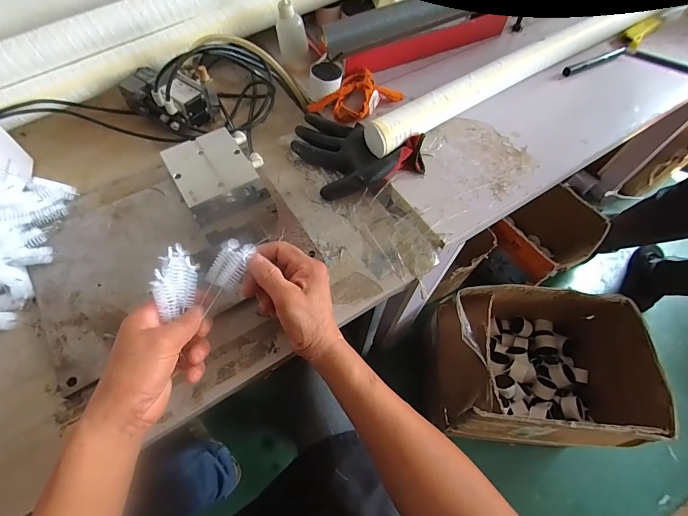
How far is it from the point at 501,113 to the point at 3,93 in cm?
75.6

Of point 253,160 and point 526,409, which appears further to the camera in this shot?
point 526,409

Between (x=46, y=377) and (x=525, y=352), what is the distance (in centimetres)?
102.5

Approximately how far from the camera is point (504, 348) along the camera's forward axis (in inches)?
40.01

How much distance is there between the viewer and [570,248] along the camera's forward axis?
1.13m

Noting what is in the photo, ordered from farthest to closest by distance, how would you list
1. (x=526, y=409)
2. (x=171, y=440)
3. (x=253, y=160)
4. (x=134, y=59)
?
1. (x=526, y=409)
2. (x=171, y=440)
3. (x=134, y=59)
4. (x=253, y=160)

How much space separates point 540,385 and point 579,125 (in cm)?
67.2

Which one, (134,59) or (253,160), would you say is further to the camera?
(134,59)

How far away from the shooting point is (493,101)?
60.2 centimetres

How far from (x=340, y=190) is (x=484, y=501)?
387 mm

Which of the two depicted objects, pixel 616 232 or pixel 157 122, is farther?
pixel 616 232

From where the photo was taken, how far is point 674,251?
1290mm

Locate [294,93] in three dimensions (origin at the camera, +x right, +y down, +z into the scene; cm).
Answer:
(-7.9, -26.4, 57.4)

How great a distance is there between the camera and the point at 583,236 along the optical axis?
1073 millimetres

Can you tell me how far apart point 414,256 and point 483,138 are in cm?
25.0

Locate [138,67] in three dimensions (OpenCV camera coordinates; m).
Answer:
(-0.320, -0.297, 0.558)

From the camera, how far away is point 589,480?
0.98 metres

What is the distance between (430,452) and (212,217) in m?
0.35

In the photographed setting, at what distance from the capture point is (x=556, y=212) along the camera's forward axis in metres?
1.16

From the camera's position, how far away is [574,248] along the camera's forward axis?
1116 mm

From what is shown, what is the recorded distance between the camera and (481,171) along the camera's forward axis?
0.53 meters

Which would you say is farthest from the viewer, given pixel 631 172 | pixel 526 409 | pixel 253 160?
pixel 631 172

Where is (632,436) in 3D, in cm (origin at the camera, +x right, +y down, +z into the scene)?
(57.9, 35.9, 71.9)
